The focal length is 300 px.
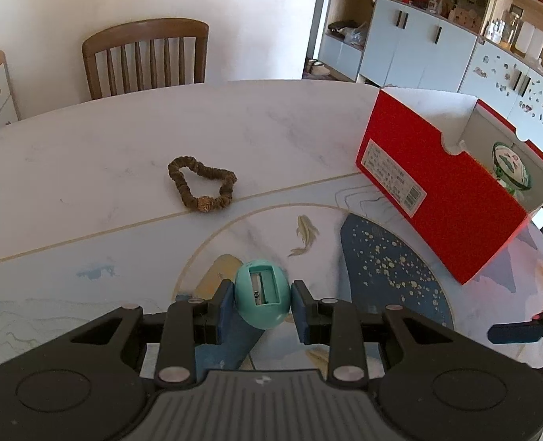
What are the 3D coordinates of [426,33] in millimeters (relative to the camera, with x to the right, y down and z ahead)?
(1184, -1400, 1691)

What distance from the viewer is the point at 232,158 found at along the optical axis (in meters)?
0.35

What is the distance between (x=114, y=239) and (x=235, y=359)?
0.506ft

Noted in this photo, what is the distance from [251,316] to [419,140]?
9.88 inches

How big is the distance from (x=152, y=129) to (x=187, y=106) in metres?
0.08

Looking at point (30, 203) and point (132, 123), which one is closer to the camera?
point (30, 203)

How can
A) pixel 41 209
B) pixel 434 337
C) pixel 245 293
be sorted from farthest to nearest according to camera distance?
pixel 41 209 → pixel 245 293 → pixel 434 337

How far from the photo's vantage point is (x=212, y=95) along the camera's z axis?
1.515ft

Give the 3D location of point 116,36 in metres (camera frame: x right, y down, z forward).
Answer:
(-0.519, -0.623, 0.763)

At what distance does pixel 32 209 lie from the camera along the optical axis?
9.91 inches

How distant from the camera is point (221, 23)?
991mm

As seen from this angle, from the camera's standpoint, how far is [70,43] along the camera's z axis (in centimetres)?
74.7

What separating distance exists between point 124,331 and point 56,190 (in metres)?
0.29

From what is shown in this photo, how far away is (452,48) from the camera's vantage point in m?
1.55

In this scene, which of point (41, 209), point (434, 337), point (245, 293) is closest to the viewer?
point (434, 337)

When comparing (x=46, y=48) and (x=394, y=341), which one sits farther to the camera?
(x=46, y=48)

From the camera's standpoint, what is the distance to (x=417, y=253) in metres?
0.29

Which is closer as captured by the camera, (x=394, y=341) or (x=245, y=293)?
(x=394, y=341)

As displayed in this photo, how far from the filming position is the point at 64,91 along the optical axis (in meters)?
0.86

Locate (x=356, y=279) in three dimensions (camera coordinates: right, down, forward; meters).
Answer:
(0.077, 0.054, 0.258)

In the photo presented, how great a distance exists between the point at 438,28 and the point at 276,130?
2.13 metres

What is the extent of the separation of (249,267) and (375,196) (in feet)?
0.79

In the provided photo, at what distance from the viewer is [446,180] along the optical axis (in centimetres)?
25.9
